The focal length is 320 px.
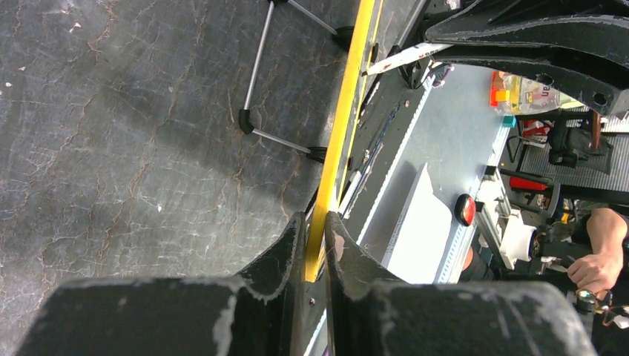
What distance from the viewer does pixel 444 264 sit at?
28.30 inches

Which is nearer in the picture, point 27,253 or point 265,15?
point 27,253

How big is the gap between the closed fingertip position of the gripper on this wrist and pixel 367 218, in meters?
0.369

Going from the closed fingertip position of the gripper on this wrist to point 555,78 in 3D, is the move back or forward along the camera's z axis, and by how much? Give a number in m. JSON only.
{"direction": "forward", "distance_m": 0.053}

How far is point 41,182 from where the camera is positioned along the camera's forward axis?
22.7 centimetres

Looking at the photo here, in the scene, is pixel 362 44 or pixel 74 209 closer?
pixel 362 44

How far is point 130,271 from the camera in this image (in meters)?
0.276

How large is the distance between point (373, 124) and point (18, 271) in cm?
42.4

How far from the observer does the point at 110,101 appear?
0.820 feet

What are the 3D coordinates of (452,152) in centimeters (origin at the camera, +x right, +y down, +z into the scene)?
(29.2, -5.8, 70.0)

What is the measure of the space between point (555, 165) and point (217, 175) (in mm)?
4245

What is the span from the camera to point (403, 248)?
538mm

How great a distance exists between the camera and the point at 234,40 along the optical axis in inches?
12.41

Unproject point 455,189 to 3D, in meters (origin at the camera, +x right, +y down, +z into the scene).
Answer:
(0.315, 0.024, 0.737)

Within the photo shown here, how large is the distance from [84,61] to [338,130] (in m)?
0.216

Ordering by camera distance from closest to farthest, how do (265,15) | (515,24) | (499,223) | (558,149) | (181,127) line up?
(515,24) → (181,127) → (265,15) → (499,223) → (558,149)

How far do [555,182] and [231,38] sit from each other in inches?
160.86

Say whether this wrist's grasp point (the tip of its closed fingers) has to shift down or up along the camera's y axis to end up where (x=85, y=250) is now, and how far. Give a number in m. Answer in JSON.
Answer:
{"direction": "down", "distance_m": 0.038}

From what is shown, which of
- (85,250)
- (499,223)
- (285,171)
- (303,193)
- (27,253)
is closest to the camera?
(27,253)

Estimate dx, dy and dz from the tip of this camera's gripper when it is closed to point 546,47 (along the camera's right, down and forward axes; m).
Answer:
(0.142, -0.100, 0.046)

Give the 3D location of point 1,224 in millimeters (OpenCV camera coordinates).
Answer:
(-216, 31, 216)

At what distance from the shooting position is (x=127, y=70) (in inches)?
10.04

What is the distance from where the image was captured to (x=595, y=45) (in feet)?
0.560

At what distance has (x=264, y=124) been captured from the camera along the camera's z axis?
1.157 ft

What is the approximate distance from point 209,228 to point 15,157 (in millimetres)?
157

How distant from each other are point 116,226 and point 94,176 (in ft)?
0.148

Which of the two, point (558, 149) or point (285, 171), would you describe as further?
point (558, 149)
